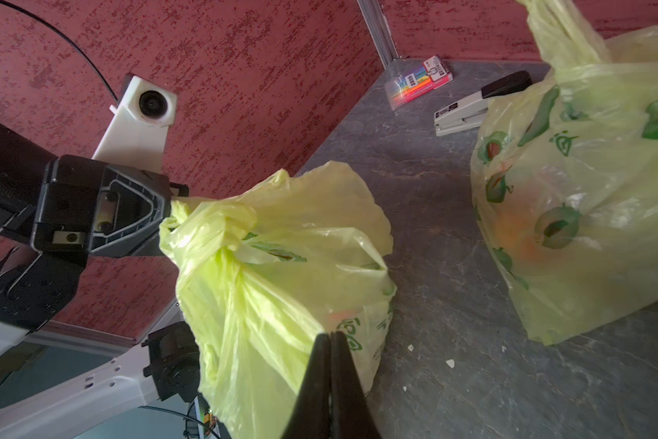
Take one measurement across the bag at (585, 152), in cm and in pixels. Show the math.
Real size ≈ 23.4 cm
Opposite edges: (585, 20), (585, 331)
Apparent size = 331 - 20 = 311 px
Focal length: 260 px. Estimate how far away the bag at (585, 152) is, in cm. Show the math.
Depth = focal length * real size / apparent size = 260 * 23.4 / 311 = 19.6 cm
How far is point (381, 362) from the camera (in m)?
0.350
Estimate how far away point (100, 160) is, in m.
0.200
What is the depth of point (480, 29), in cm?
52.2
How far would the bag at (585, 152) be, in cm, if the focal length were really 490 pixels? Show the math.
Depth = focal length * real size / apparent size = 490 * 23.4 / 311 = 36.9 cm
